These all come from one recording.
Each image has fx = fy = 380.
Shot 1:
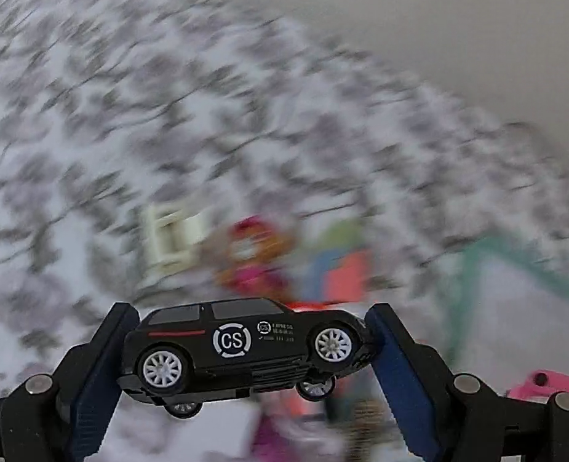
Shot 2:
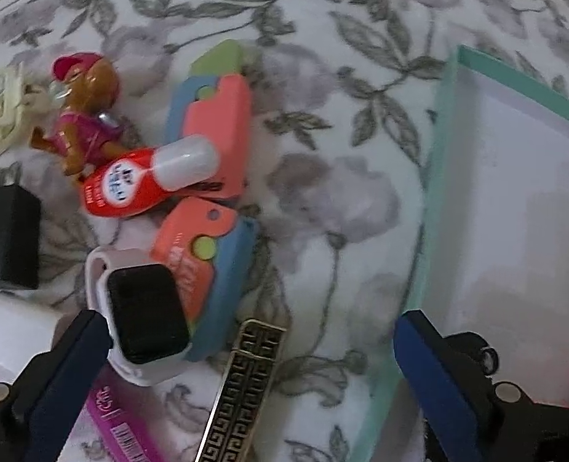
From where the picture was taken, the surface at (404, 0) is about 22.9 cm away.
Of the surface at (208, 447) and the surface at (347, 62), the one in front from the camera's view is the surface at (208, 447).
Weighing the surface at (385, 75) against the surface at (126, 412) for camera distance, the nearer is the surface at (126, 412).
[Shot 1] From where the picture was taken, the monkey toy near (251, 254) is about 27.5 cm away.
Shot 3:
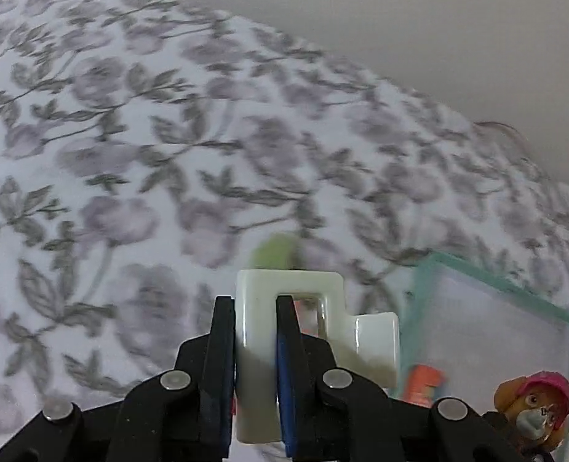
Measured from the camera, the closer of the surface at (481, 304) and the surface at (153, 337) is the surface at (153, 337).
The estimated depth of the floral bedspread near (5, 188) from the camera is 27.4 cm.
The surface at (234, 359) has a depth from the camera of 9.7 cm.
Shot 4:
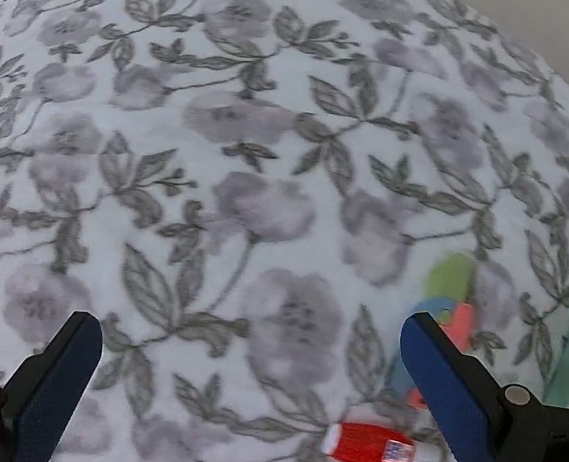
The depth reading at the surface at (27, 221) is 22.7 cm.
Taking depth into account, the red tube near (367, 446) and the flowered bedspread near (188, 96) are 26.7 cm apart.
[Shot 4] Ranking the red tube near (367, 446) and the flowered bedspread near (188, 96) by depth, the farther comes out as the flowered bedspread.
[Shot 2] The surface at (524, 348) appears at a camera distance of 17.2 cm.
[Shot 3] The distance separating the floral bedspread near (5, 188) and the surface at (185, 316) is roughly 20.4 cm.
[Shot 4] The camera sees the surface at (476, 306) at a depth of 23.6 cm.
